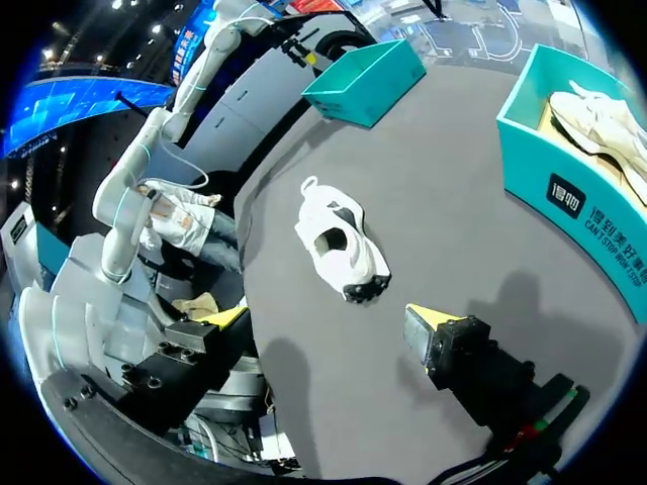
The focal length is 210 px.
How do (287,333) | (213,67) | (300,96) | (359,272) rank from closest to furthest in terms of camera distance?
1. (359,272)
2. (287,333)
3. (213,67)
4. (300,96)

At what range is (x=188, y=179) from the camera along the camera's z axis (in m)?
2.29

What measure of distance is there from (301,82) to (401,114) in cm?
243.4

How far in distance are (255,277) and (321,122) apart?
0.65 metres

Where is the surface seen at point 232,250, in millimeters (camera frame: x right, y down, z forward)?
(-739, 133, 1537)

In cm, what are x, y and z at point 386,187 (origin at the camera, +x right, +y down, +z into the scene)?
(12.2, -9.4, 42.7)

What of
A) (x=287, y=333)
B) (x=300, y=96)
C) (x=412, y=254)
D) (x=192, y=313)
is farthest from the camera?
(x=300, y=96)

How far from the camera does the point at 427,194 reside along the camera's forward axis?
1.159 feet

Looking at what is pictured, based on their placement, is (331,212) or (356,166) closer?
(331,212)

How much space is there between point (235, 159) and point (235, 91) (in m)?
0.89

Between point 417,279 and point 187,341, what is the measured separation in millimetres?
309

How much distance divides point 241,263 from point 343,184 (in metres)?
0.46

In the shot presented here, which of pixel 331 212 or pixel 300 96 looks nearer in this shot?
pixel 331 212

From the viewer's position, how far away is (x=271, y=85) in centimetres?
212.2

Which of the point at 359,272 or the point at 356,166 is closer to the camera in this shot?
the point at 359,272

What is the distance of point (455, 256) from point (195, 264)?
3.46 metres

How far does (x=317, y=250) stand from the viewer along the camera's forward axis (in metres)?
0.35

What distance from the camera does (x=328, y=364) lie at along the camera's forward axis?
331 mm

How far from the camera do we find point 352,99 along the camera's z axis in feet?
1.58

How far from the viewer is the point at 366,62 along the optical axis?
0.66 m

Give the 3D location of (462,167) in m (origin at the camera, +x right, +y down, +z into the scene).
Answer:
(0.244, -0.119, 0.321)

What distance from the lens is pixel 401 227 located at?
0.36 m

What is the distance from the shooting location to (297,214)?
23.74 inches
